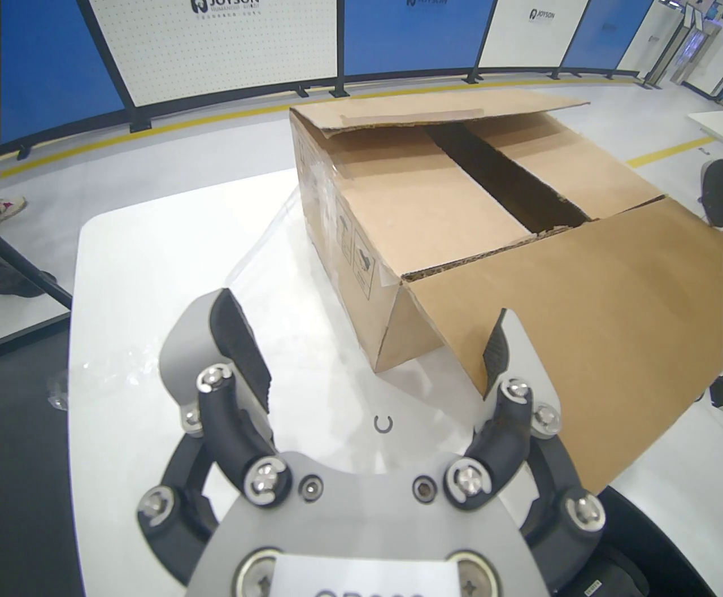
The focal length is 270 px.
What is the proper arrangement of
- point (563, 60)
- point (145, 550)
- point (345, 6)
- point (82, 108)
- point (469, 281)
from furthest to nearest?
point (563, 60)
point (345, 6)
point (82, 108)
point (145, 550)
point (469, 281)

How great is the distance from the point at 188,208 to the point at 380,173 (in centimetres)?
34.5

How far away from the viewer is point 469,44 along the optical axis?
239.8cm

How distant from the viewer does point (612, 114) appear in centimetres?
267.3

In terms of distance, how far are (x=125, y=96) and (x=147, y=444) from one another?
2.361m

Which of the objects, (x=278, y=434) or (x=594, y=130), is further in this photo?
(x=594, y=130)

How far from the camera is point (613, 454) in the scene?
111 mm

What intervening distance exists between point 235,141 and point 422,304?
207.6 centimetres

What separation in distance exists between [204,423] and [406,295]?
129mm

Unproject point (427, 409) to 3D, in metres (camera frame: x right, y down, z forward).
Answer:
(0.060, 0.112, 0.270)

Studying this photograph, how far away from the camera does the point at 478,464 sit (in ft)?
0.189

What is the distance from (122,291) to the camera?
31.6 centimetres

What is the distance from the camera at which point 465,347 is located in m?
0.130

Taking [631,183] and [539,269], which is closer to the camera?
[539,269]

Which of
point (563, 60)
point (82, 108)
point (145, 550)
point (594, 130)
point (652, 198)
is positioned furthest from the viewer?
point (563, 60)

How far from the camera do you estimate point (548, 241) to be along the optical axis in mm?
177

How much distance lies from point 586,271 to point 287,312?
11.13 inches

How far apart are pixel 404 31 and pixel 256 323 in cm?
284.2

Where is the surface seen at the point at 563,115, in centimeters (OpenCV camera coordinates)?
(188.2, -177.9, 245.9)

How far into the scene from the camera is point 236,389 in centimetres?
8.0

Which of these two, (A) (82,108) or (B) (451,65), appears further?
(B) (451,65)

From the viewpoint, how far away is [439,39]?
7.349ft

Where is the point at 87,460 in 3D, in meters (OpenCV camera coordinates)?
(-0.252, 0.145, 0.220)
